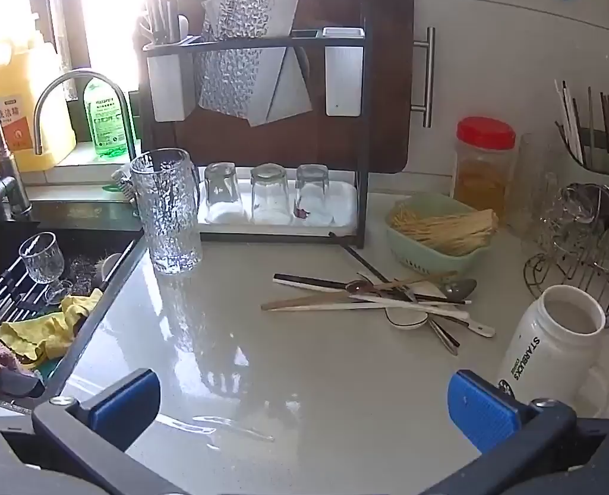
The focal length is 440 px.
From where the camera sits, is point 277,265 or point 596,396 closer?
point 596,396

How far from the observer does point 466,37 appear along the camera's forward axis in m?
0.599

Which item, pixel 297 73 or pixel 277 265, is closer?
pixel 297 73

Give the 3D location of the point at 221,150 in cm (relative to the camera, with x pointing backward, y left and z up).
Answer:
(-67.1, 12.7, 15.0)

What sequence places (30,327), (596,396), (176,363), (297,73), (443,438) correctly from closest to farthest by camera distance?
(596,396) < (443,438) < (176,363) < (297,73) < (30,327)

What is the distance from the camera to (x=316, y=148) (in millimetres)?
660

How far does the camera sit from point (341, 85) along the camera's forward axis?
523mm

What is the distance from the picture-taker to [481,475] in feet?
0.212

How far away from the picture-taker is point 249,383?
1.469 ft

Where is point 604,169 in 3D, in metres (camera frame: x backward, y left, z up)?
(-0.596, -0.485, 0.133)

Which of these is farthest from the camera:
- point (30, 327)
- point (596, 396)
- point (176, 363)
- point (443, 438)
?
point (30, 327)

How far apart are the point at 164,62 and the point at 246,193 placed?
0.252m

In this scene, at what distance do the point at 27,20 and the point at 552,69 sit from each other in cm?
103.3

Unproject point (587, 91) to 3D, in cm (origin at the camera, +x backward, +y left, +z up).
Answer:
(-60.3, -47.2, 26.7)

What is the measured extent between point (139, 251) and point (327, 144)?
326 mm

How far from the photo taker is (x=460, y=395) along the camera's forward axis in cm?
12.3

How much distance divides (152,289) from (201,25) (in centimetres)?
35.8

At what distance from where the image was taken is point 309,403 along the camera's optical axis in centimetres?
42.6

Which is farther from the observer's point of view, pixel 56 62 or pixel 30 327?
pixel 56 62

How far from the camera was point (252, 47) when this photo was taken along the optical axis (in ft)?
1.632

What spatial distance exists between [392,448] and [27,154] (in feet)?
2.885

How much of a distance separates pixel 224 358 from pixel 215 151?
338 millimetres

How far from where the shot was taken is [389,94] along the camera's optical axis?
617mm
